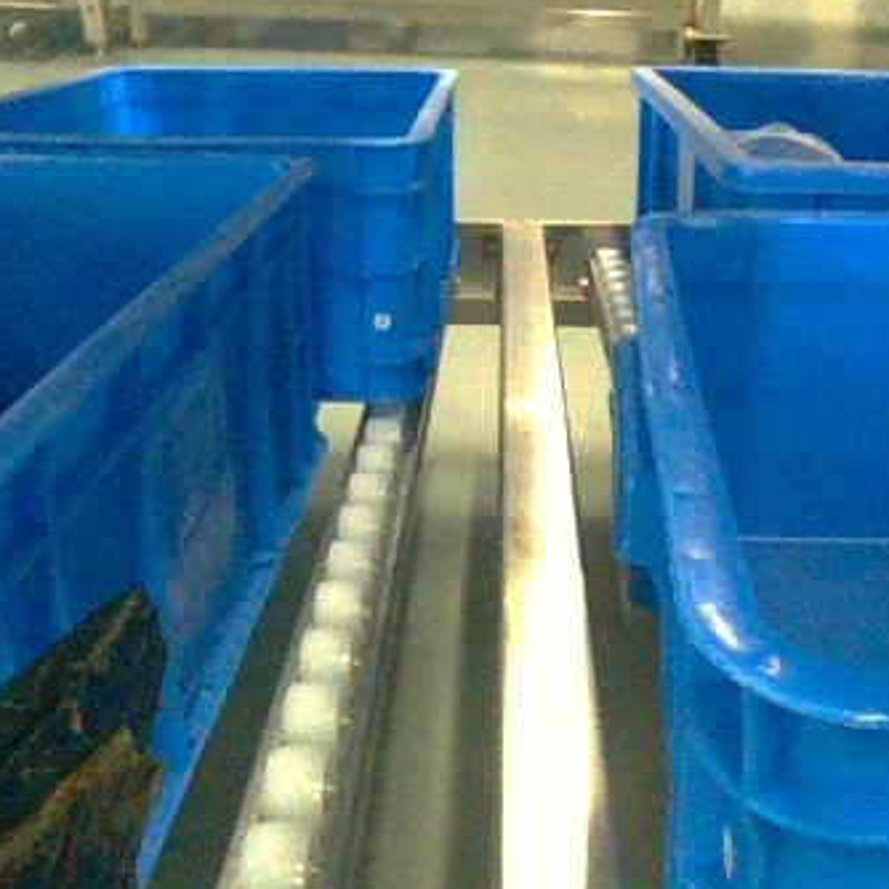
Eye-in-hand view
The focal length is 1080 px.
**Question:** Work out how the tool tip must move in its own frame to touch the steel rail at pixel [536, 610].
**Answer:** left: 0.1 inches, down: 9.7 inches and forward: 10.7 inches

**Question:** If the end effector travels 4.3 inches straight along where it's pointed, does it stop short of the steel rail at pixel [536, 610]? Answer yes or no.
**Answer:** yes

